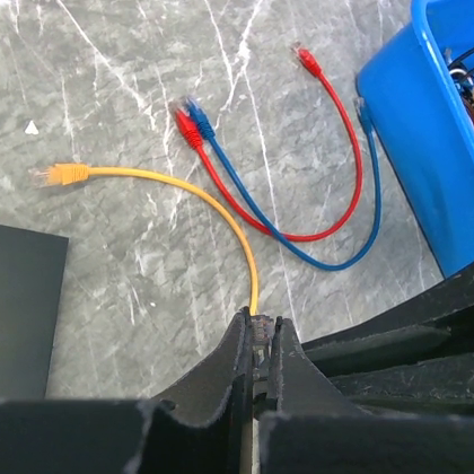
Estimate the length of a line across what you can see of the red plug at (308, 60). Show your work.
Physical size ≈ 4.3 cm
Endpoints: (295, 45), (320, 74)
Apparent size = √((320 − 295)² + (74 − 45)²) = 38 px
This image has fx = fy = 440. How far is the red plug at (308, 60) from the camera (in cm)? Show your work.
Distance from the camera = focal length × physical size / apparent size = 440 × 4.3 / 38 = 49.8 cm
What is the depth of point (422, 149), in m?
0.519
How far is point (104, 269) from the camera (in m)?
0.342
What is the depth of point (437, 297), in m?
0.159
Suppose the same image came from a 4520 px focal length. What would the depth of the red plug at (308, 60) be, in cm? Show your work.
Distance from the camera = focal length × physical size / apparent size = 4520 × 4.3 / 38 = 511.5 cm
